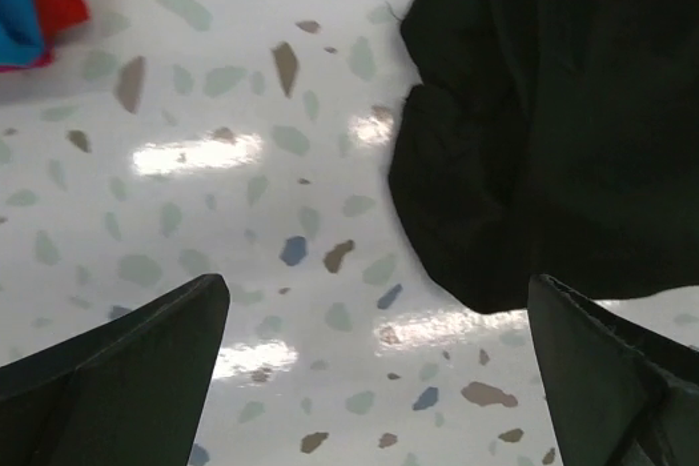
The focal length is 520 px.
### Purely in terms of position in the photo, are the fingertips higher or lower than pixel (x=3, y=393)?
The fingertips are higher in the photo.

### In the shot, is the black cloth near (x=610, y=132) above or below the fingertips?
In the shot, the black cloth near (x=610, y=132) is above the fingertips.

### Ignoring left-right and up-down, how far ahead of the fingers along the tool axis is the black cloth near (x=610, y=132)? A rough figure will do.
4 inches forward.

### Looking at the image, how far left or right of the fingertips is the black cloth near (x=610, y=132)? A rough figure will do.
Approximately 4 inches to the right.

